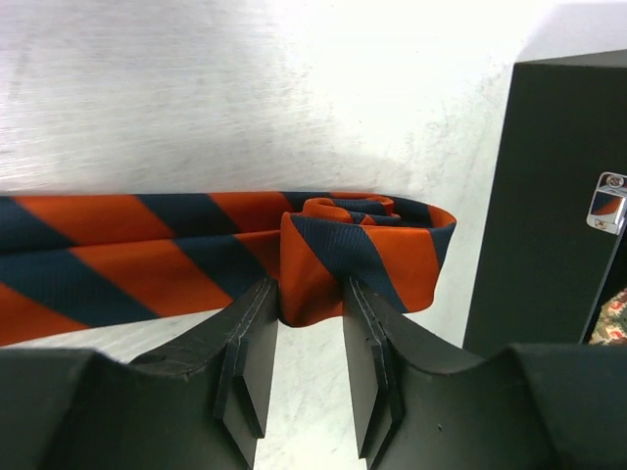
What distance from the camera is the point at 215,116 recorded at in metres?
0.140

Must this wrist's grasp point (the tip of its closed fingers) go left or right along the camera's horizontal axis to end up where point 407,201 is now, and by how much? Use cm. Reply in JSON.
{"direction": "right", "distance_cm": 5.1}

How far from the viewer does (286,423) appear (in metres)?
0.234

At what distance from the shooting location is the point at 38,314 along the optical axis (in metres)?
0.126

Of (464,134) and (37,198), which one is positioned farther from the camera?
(464,134)

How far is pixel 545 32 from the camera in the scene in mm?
222

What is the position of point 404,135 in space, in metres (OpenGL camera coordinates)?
(0.047, 0.049, -0.194)

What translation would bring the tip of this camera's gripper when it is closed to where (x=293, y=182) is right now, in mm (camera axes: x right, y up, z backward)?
(-5, 41, -21)

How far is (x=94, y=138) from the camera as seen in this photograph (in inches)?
4.82

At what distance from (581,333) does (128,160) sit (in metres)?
0.260

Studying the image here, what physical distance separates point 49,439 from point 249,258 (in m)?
0.131

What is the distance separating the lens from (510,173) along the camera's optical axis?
23.9 centimetres

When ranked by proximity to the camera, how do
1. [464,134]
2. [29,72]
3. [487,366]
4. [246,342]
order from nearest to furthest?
[487,366]
[246,342]
[29,72]
[464,134]

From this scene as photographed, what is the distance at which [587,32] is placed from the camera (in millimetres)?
244

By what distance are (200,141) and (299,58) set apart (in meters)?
0.050

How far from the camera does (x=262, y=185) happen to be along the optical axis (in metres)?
0.162

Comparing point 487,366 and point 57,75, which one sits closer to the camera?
point 487,366

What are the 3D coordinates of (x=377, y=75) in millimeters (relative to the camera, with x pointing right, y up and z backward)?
(30, 70, -171)

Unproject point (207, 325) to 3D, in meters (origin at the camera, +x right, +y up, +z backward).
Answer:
(-0.025, -0.022, -0.094)

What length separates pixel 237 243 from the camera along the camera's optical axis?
0.510 ft

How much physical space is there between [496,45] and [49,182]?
0.217 metres

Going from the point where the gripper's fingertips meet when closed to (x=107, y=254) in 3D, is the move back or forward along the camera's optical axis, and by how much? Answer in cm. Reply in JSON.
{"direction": "back", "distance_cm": 1.8}

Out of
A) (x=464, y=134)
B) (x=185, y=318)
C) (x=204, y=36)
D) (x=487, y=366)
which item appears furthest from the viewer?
(x=464, y=134)

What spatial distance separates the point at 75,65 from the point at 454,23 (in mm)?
163

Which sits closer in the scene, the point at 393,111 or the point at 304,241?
the point at 304,241

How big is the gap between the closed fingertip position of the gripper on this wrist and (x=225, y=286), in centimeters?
3.5
